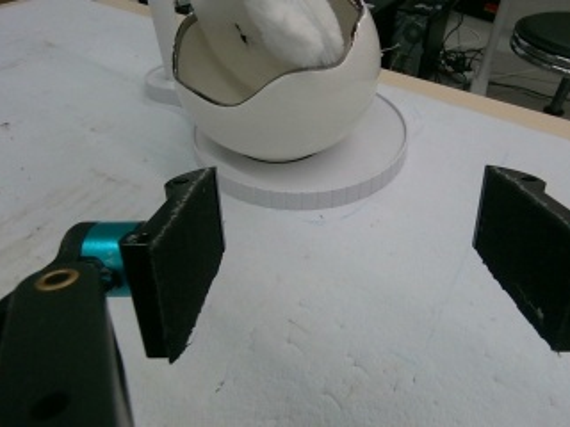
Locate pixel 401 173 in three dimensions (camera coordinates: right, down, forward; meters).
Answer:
(0.087, -0.030, 0.281)

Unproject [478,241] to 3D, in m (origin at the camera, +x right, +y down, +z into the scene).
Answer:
(0.060, 0.009, 0.115)

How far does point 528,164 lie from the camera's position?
0.284 metres

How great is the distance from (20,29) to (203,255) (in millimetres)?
556

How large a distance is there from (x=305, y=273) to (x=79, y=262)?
0.150 m

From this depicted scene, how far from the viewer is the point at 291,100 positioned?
0.680 feet

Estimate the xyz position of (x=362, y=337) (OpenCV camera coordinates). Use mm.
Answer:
(39, 61, 189)

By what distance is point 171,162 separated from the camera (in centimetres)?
29.5

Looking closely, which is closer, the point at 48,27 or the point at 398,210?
the point at 398,210

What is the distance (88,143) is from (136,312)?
10.91 inches

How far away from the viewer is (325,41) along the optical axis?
194 millimetres

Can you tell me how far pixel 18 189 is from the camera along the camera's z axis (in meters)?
0.278

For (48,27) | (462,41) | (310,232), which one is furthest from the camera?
(462,41)

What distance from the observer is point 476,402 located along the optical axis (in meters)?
0.164

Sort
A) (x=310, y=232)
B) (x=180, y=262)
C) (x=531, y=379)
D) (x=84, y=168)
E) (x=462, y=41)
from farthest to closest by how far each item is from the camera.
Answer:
(x=462, y=41)
(x=84, y=168)
(x=310, y=232)
(x=531, y=379)
(x=180, y=262)

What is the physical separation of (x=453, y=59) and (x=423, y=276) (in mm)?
1960

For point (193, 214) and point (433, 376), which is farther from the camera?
point (433, 376)

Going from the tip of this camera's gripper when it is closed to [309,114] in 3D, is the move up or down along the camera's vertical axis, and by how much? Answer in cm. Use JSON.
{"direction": "up", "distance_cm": 6.4}

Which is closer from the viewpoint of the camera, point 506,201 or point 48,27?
point 506,201

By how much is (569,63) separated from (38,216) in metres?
0.946

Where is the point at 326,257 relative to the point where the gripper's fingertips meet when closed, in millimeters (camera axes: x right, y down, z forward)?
(6, 17, 115)

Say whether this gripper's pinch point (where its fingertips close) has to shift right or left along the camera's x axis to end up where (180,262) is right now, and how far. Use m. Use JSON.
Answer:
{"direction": "left", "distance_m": 0.041}

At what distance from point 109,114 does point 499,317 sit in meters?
0.336

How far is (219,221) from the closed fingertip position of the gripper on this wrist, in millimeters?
38

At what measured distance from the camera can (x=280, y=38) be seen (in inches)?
7.41

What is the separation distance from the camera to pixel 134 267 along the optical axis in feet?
0.253

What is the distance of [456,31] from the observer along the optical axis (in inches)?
82.59
